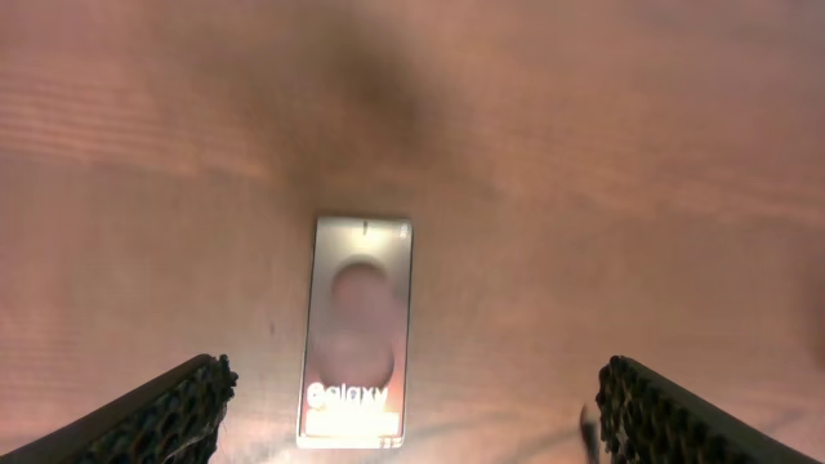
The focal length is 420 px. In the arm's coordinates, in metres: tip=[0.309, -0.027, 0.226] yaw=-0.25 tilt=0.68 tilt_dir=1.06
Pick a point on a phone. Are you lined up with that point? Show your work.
Phone: pixel (353, 382)
Spot straight below the gripper: (351, 333)
Gap right in the picture ≈ 0.003 m
Gap up in the picture ≈ -0.034 m
Picture right, in the arm's axes = (cos(yaw), sin(yaw)) = (cos(-0.25), sin(-0.25)) = (0.969, -0.247)
Picture up, in the arm's axes = (-sin(yaw), cos(yaw)) = (0.247, 0.969)
Move = gap right * picture right + gap up * picture up = 0.003 * (0.969, -0.247) + (-0.034) * (0.247, 0.969) = (-0.005, -0.034) m
Goal = tip + move = (0.309, -0.027) + (-0.005, -0.034) = (0.304, -0.061) m
Distance to move = sqrt((-0.005)^2 + (-0.034)^2) = 0.034 m
Lined up (within 0.02 m)? 0.034 >= 0.02, so no
